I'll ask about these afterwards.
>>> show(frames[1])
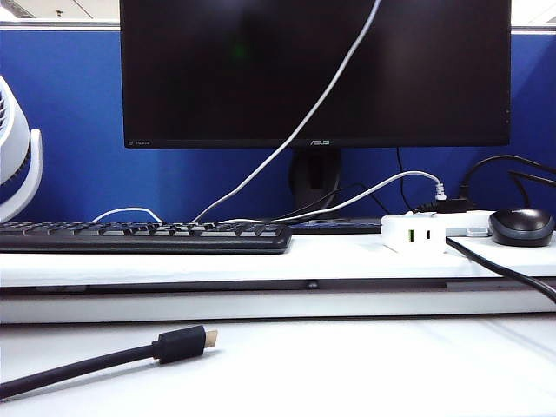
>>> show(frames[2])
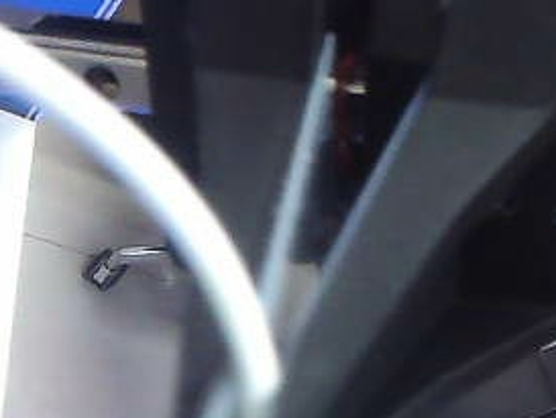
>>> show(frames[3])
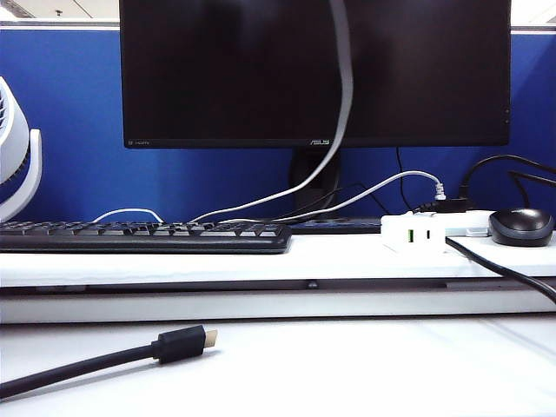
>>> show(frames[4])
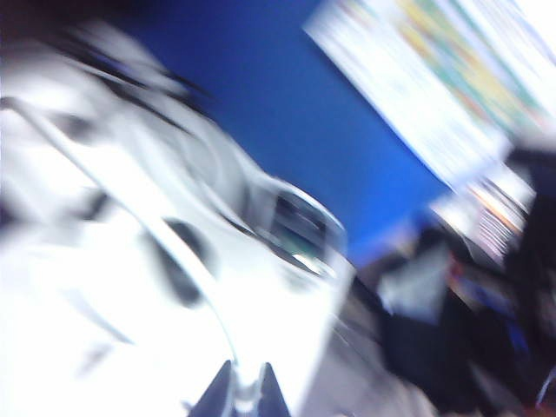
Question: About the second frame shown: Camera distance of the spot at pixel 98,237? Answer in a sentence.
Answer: Seen from the camera, the spot at pixel 98,237 lies at a depth of 1745 mm.

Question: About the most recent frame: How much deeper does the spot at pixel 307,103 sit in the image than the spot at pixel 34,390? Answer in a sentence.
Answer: The distance from the camera to the spot at pixel 307,103 exceeds that to the spot at pixel 34,390 by 301 mm.

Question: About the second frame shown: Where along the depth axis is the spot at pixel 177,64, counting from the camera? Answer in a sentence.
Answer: Looking through the camera, the spot at pixel 177,64 is about 139 mm away.

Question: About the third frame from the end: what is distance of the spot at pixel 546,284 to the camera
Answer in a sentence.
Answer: From where the picture was taken, the spot at pixel 546,284 is about 142 mm away.

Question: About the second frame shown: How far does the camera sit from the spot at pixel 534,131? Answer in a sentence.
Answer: The distance from the camera to the spot at pixel 534,131 is 118 mm.

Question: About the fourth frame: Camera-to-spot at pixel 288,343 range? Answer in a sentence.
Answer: The camera sees the spot at pixel 288,343 at a depth of 587 mm.

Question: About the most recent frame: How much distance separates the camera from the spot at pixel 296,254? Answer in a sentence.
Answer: The camera is separated from the spot at pixel 296,254 by 634 mm.

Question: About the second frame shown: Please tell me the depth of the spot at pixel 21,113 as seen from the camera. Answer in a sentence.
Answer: Judging by eye, the spot at pixel 21,113 is 685 mm from the camera.

